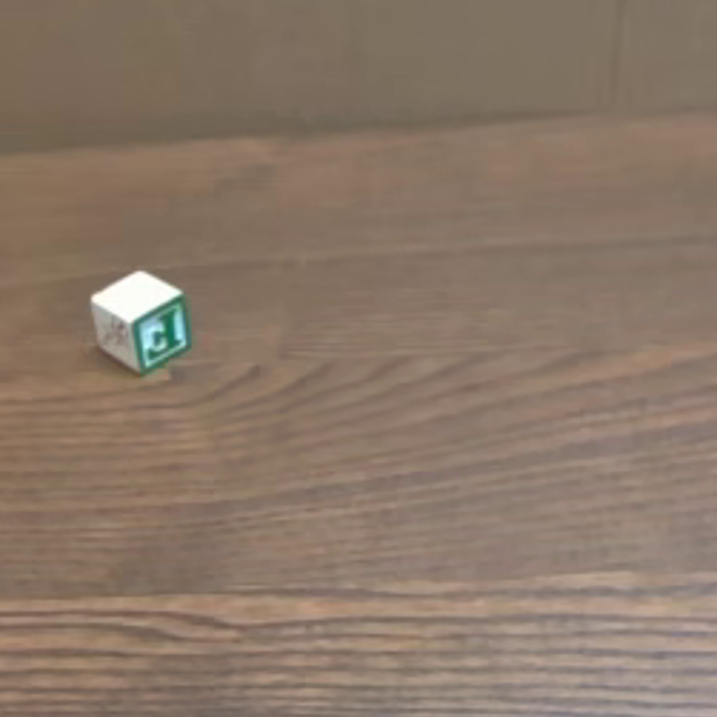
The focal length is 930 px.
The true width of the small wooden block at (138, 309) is 4.0 centimetres.
